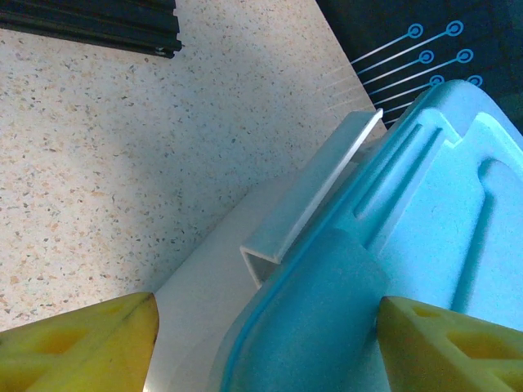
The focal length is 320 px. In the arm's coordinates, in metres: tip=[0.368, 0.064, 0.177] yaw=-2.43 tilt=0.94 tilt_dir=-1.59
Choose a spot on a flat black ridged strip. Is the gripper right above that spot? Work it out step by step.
Flat black ridged strip: at (91, 24)
Where the gripper would land: (265, 312)
Error right in the picture ≈ -0.027 m
Error up in the picture ≈ 0.170 m
Picture right, in the arm's axes = (cos(yaw), sin(yaw)) = (cos(-2.43), sin(-2.43)) = (-0.757, -0.653)
Picture up, in the arm's axes = (-sin(yaw), cos(yaw)) = (0.653, -0.757)
Move = error right × picture right + error up × picture up = -0.027 × (-0.757, -0.653) + 0.170 × (0.653, -0.757) = (0.131, -0.111) m
Target = tip + move = (0.368, 0.064) + (0.131, -0.111) = (0.499, -0.047) m
Length of the move = √(0.131² + (-0.111)²) = 0.172 m
Lined up (within 0.02 m)? 0.172 ≥ 0.02, so no
